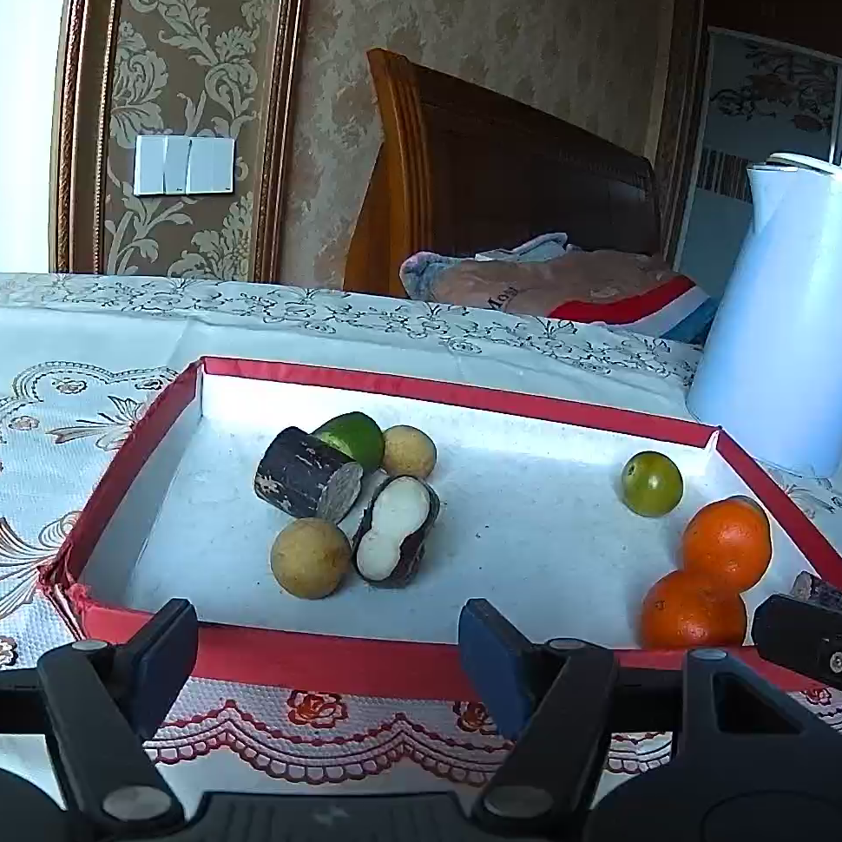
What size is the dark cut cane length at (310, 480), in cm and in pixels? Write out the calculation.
Real size ~ 4.2 cm
Opposite edges: (264, 454), (352, 504)
Size in pixels = sqrt((352 - 264)**2 + (504 - 454)**2) = 101 px
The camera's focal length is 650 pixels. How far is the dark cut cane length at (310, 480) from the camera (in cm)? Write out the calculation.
Depth = focal length * real size / size in pixels = 650 * 4.2 / 101 = 27.0 cm
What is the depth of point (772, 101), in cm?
254.1
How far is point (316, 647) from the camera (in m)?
0.173
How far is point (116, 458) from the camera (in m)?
0.240
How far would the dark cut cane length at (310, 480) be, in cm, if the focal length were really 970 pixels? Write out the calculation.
Depth = focal length * real size / size in pixels = 970 * 4.2 / 101 = 40.3 cm
